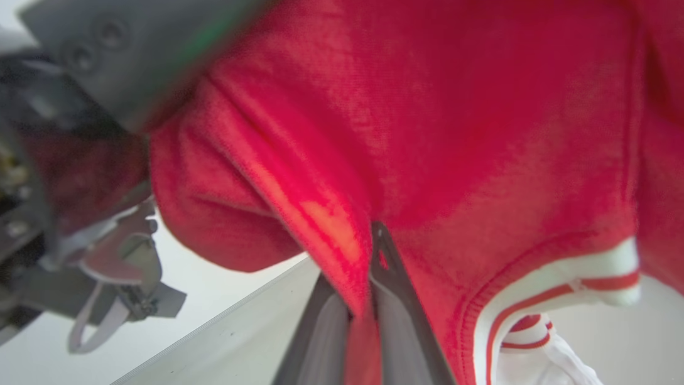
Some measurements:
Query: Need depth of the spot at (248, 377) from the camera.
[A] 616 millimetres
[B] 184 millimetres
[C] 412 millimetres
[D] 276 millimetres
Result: A
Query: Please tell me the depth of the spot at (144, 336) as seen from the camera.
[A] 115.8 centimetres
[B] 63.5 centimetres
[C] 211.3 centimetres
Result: B
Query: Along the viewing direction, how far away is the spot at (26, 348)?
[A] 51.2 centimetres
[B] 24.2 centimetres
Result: A
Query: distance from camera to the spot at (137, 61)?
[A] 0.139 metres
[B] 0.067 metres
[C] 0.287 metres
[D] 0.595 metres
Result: B
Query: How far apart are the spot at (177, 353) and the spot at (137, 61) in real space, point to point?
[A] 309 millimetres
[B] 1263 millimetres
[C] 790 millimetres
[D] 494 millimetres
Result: C
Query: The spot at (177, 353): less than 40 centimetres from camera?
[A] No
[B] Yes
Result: A
